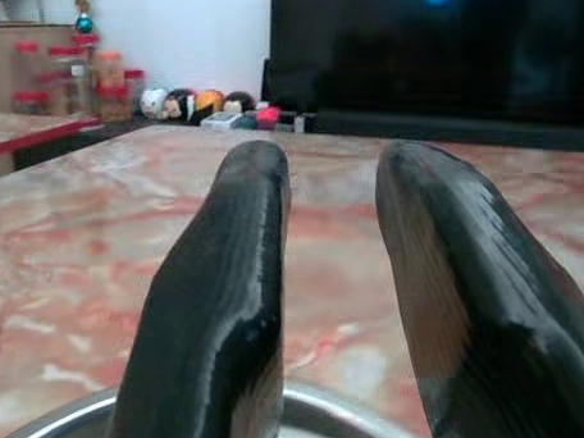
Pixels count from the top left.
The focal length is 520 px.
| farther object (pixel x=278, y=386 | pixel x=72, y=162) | pixel x=72, y=162 |
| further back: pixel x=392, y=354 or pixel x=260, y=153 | pixel x=392, y=354 |
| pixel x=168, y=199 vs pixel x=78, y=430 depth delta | 14.6 inches |
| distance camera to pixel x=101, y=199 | 21.7 inches |
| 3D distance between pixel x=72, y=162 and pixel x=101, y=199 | 7.3 inches |
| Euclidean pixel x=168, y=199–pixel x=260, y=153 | 19.0 inches |
